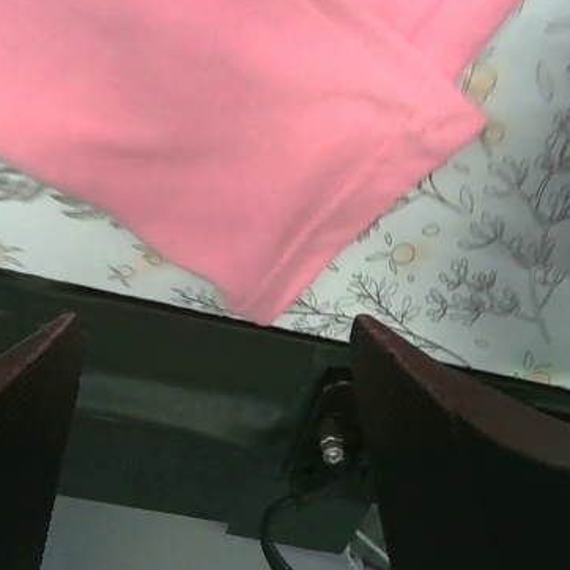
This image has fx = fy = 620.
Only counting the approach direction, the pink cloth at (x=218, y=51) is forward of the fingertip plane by 10 cm.
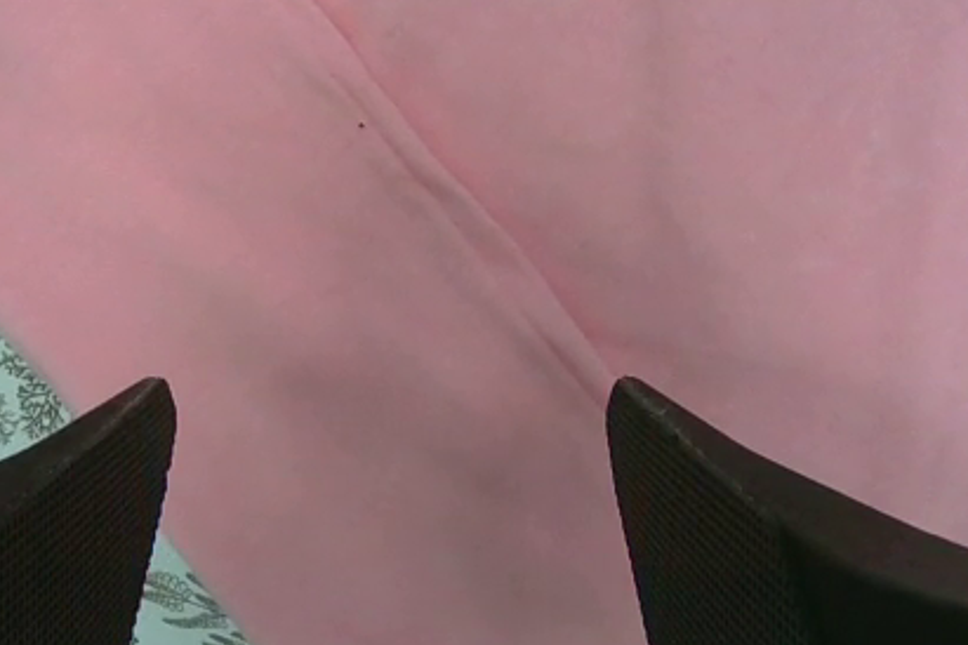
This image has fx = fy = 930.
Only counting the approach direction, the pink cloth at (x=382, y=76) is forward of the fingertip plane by 9 cm.
